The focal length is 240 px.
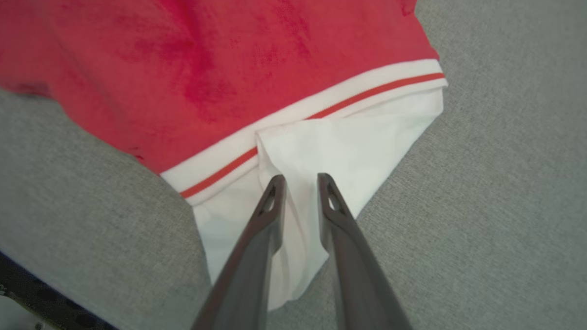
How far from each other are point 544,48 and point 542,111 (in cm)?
5.8

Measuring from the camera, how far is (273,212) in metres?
0.080

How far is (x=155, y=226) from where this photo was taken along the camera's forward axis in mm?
116

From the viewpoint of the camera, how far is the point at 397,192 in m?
0.132

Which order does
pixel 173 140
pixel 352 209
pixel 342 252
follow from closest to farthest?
pixel 342 252 < pixel 173 140 < pixel 352 209

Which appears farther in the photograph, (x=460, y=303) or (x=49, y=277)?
(x=460, y=303)

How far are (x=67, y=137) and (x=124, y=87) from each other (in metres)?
0.047

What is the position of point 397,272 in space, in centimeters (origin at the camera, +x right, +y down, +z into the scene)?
(5.6, 5.8, 12.9)

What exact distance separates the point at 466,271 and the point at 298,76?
143 mm

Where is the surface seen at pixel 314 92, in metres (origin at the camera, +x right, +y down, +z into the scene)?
(0.011, -0.037, 0.121)

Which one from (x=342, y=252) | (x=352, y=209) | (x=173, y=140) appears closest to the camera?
(x=342, y=252)

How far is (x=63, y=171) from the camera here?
112mm

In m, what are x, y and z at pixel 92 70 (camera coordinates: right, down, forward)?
(-0.081, -0.038, 0.093)

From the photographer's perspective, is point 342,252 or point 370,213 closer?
point 342,252

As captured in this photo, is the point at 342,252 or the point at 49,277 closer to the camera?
the point at 342,252

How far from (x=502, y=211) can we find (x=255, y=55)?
0.550ft

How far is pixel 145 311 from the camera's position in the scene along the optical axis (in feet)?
0.381

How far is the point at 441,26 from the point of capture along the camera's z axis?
15.2 cm

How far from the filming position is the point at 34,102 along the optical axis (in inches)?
4.34

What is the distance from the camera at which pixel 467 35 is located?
0.156 meters

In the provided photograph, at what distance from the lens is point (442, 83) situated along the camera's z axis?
13.4 centimetres

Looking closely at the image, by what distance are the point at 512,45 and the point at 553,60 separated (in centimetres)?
4.4

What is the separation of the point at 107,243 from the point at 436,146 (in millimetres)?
181
